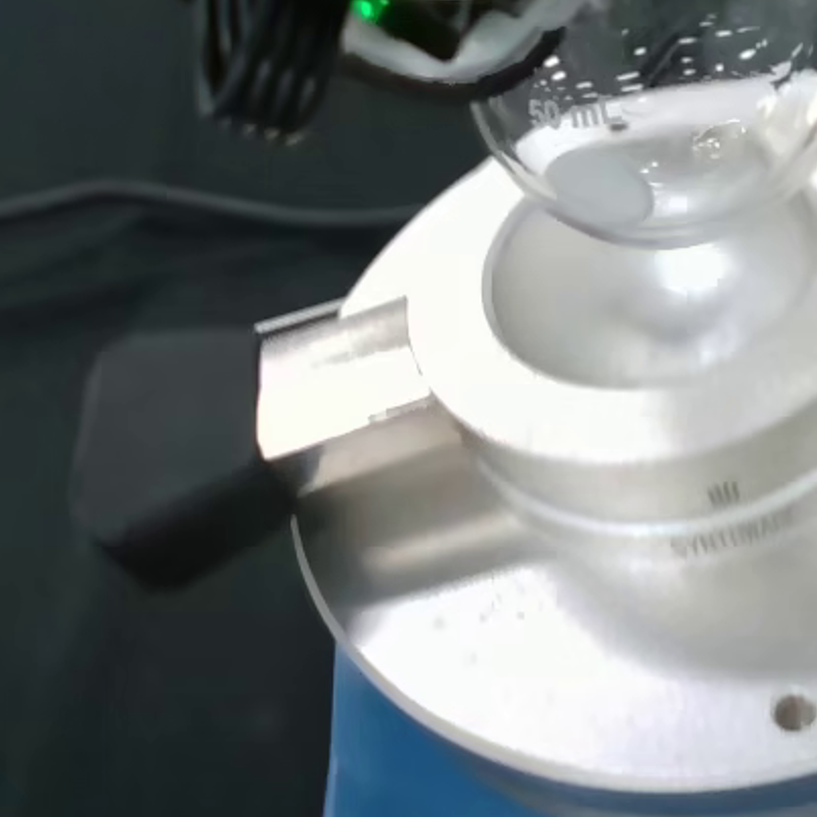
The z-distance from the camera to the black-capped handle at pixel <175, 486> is 7.4 inches.
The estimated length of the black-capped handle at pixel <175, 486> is 1.7 inches.
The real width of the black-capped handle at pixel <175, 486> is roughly 1.1 inches.
